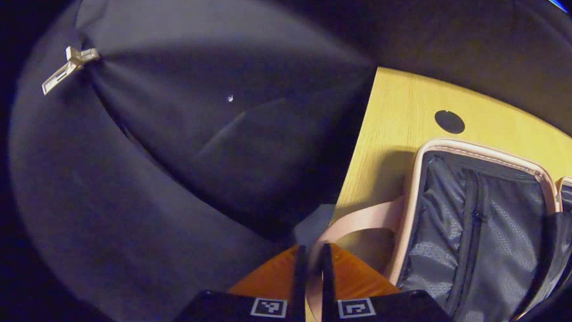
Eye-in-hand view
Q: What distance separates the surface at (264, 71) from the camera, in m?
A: ~0.321 meters
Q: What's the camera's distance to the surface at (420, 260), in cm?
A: ~12.7 centimeters
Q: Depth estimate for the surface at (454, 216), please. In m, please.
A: ~0.139 meters
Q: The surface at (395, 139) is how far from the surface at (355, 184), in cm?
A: ~10.4 centimeters
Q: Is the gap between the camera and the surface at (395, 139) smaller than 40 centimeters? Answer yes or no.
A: Yes
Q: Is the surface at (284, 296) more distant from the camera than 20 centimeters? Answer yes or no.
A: No
